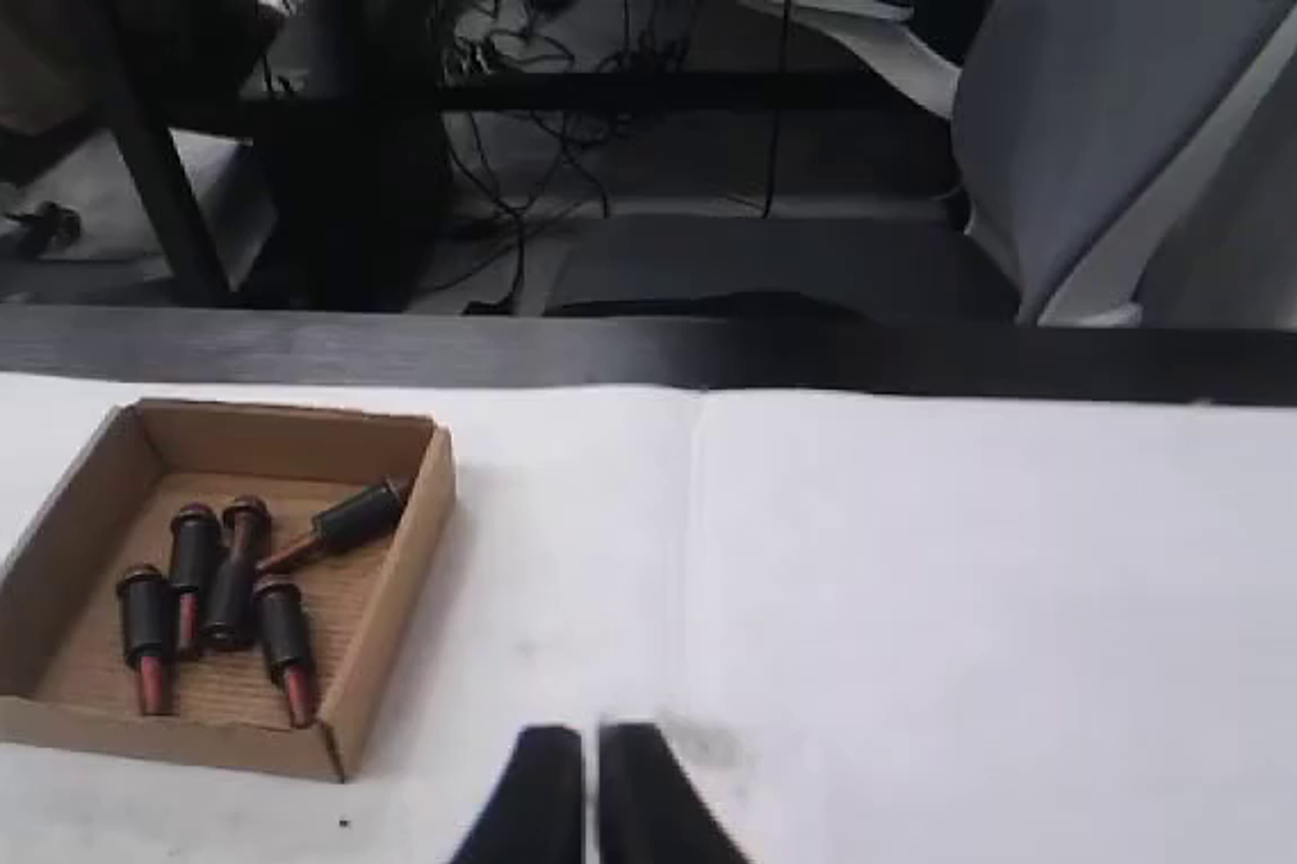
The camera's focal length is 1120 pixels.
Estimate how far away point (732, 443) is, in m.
0.515
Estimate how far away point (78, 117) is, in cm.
154.6
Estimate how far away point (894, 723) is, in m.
0.406
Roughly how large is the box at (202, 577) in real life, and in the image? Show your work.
Real size ≈ 16.1 cm
Endpoints: (9, 554), (416, 604)
Apparent size = √((416 - 9)² + (604 - 554)²) = 410 px
